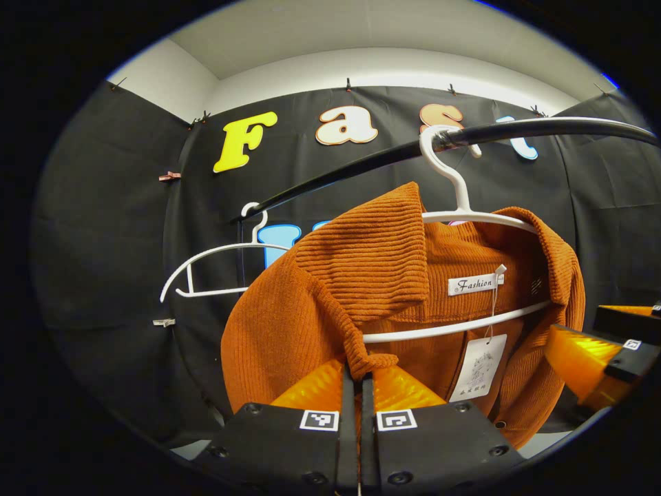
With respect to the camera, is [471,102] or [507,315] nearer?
[507,315]

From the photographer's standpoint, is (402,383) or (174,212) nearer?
(402,383)

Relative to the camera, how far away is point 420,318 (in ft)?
0.506

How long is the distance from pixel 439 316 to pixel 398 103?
0.937m

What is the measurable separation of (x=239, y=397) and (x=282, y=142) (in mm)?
868

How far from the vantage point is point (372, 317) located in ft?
0.377

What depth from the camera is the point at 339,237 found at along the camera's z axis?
0.131 meters

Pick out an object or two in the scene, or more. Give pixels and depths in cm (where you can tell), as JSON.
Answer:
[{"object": "black rail", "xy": [536, 127]}, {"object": "orange corduroy jacket", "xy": [301, 324], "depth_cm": 12.4}, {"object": "empty white hanger", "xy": [205, 265]}]

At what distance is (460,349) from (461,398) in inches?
2.82

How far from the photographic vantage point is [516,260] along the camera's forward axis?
15.3 centimetres

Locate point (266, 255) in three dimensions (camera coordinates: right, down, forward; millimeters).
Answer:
(-220, 27, 725)

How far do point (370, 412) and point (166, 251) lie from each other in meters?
1.032

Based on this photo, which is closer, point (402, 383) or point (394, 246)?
point (402, 383)

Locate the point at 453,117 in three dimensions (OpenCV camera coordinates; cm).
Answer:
(46.4, -60.0, 62.4)

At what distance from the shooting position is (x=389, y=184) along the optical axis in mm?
683

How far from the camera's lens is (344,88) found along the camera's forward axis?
0.742 metres

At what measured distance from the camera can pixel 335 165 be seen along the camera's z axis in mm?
714

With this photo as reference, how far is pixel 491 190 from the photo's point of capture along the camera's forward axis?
0.584 metres
